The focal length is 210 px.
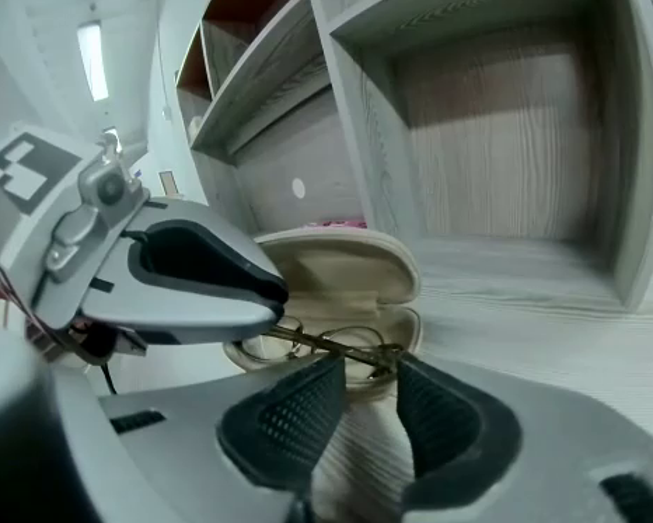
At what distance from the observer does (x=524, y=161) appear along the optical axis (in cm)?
16.7

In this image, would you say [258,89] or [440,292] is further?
[258,89]

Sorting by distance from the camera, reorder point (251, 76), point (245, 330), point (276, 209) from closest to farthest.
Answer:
point (245, 330) < point (251, 76) < point (276, 209)

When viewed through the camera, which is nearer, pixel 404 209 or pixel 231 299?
pixel 231 299

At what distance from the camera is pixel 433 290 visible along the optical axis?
0.657ft

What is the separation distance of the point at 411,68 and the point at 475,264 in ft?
0.903

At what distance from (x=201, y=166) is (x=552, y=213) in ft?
2.810

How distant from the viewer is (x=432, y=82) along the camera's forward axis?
19.7 centimetres

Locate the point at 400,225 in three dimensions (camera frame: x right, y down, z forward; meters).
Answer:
(0.094, -0.047, 0.258)

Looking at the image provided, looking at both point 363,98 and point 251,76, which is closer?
point 363,98

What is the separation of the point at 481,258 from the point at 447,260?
0.138 ft

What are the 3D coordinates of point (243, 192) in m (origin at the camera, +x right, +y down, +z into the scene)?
(-0.298, -0.236, 0.721)

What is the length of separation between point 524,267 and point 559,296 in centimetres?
5.7

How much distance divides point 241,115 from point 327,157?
10.96 inches

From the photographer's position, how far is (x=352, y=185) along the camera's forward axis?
1.286 ft

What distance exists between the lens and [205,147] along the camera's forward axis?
61.1 centimetres

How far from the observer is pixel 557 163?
138mm

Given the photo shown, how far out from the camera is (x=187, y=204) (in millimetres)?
140

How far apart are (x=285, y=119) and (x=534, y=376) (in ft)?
1.873

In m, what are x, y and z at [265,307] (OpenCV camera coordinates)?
(-0.033, 0.025, 0.114)

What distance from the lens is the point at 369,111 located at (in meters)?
0.194

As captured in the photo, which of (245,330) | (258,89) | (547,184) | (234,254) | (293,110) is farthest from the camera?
(293,110)

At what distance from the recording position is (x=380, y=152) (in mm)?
215
